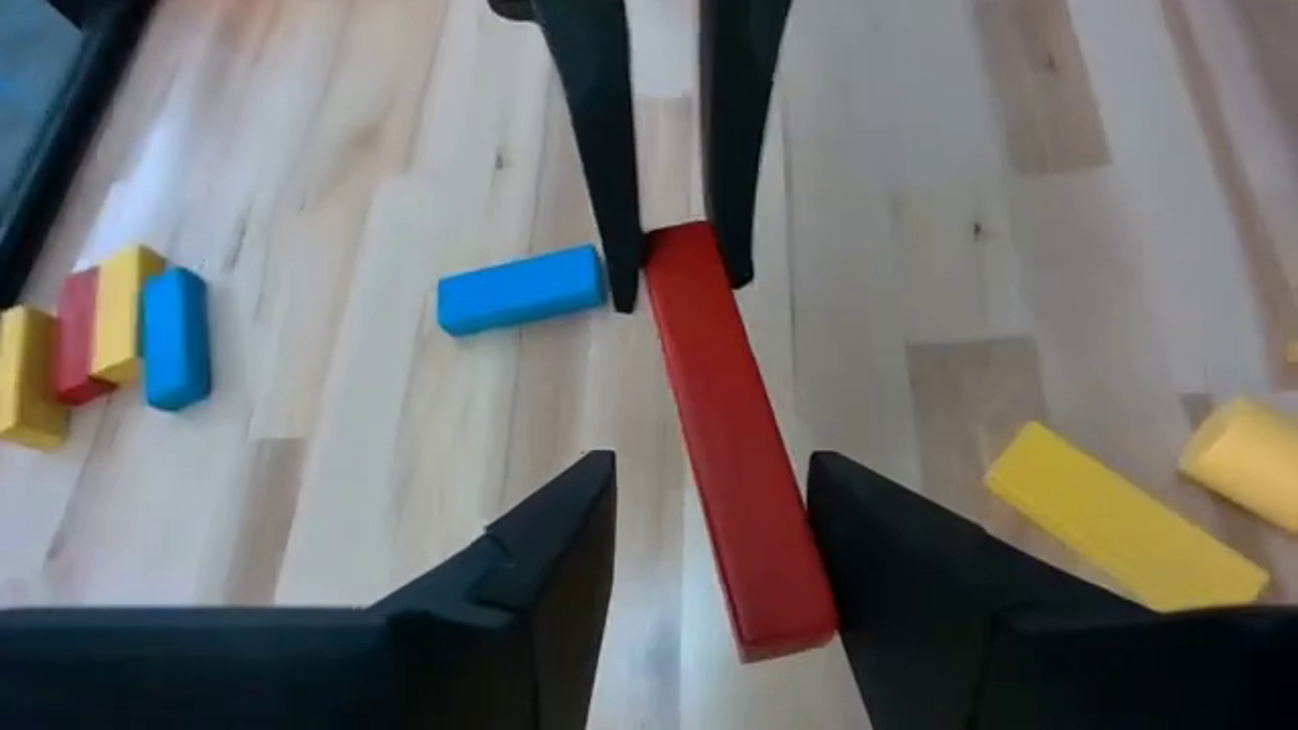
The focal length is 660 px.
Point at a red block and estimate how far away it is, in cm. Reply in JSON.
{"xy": [763, 544], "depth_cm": 9.1}
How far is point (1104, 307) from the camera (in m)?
0.246
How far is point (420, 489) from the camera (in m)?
0.280
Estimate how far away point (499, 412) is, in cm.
28.6
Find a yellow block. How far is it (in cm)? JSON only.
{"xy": [1183, 574], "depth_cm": 19.5}
